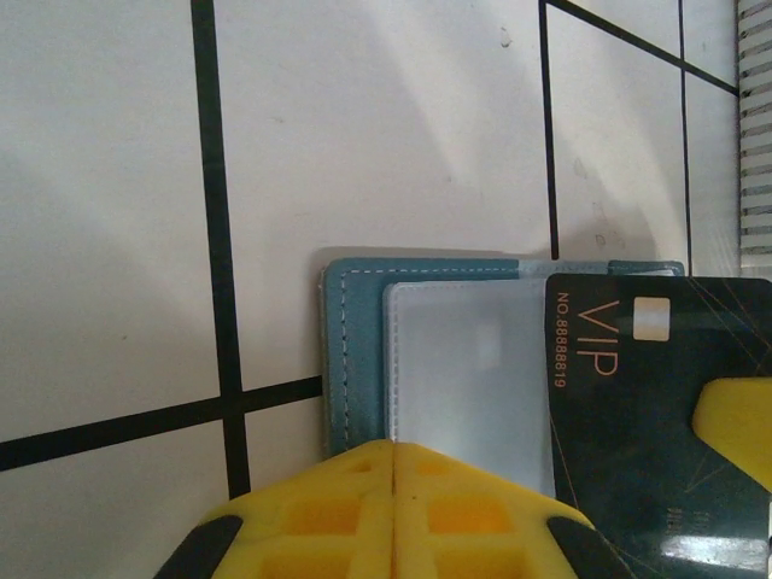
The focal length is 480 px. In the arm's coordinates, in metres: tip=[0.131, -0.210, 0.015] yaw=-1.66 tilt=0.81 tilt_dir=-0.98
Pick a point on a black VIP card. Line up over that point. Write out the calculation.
Black VIP card: at (639, 399)
Where the gripper would land: (363, 454)
Gap right in the image ≈ 0.067 m
Gap up in the image ≈ 0.008 m
Image right, in the arm's axes = (cos(yaw), sin(yaw)) = (cos(-1.66), sin(-1.66)) = (-0.089, -0.996)
Image up, in the arm's axes = (-sin(yaw), cos(yaw)) = (0.996, -0.089)
Move = gap right × image right + gap up × image up = 0.067 × (-0.089, -0.996) + 0.008 × (0.996, -0.089) = (0.002, -0.067) m
New position = tip + move = (0.131, -0.210) + (0.002, -0.067) = (0.133, -0.277) m
Distance to move = √(0.002² + (-0.067)²) = 0.067 m
Already lined up (within 0.02 m)? 0.067 ≥ 0.02, so no
